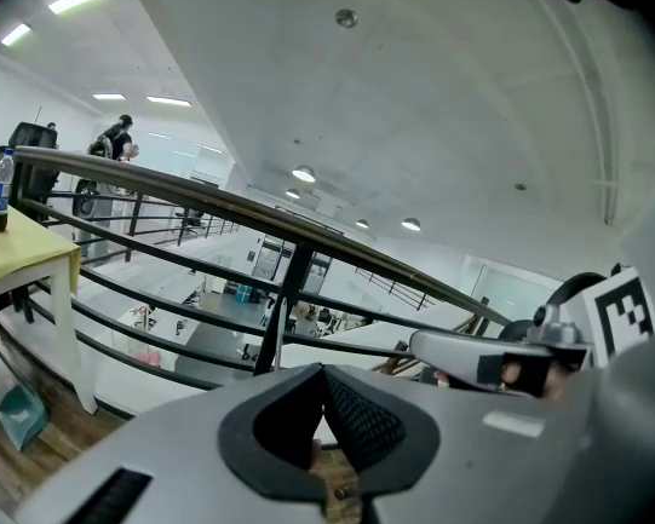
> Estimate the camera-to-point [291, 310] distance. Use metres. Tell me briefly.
The distance between the lens and point [291, 310] is 0.61 meters.
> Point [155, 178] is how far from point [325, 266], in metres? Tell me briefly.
The estimated distance from point [155, 178] to point [325, 266] is 7.20 meters.
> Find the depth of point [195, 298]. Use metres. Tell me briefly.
Seen from the camera, point [195, 298] lies at a depth of 3.99 meters.
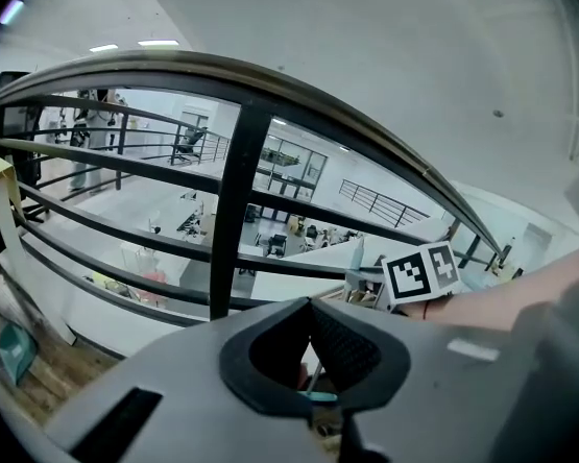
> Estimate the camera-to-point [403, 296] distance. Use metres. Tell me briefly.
The distance between the lens and point [403, 296] is 0.16 meters.
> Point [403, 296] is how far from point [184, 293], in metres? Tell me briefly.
The estimated distance from point [403, 296] to point [184, 293] is 0.56 meters.
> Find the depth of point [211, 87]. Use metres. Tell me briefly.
Seen from the camera, point [211, 87] lies at a depth of 0.20 meters.
